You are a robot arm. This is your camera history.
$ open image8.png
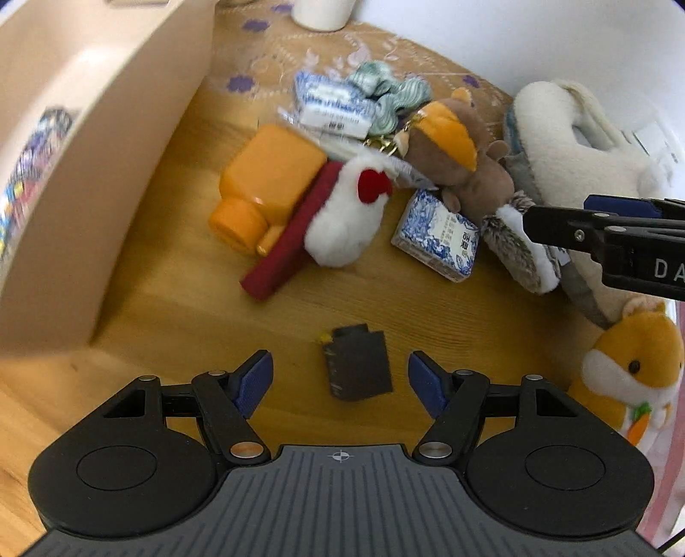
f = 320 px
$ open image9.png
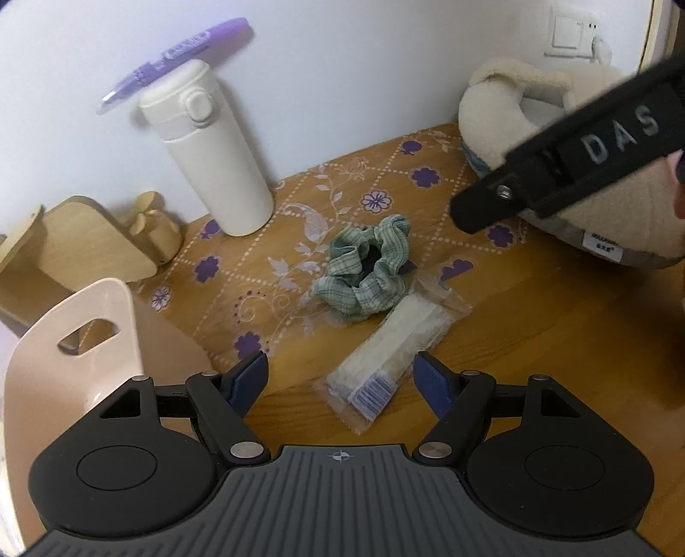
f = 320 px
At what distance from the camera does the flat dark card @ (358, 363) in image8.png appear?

The camera is 7.1 inches from the flat dark card @ (358, 363) in image8.png.

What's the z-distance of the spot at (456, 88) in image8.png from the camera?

The camera is 11.2 inches from the spot at (456, 88) in image8.png.

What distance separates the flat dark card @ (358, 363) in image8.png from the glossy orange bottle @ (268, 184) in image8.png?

I get 4.5 inches.

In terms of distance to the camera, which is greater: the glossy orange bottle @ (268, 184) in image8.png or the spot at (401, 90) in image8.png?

The spot at (401, 90) in image8.png is the farther one.

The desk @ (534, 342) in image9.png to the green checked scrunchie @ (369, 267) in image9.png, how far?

It comes to 5.7 inches.

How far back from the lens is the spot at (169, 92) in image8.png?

5.4 inches or so.

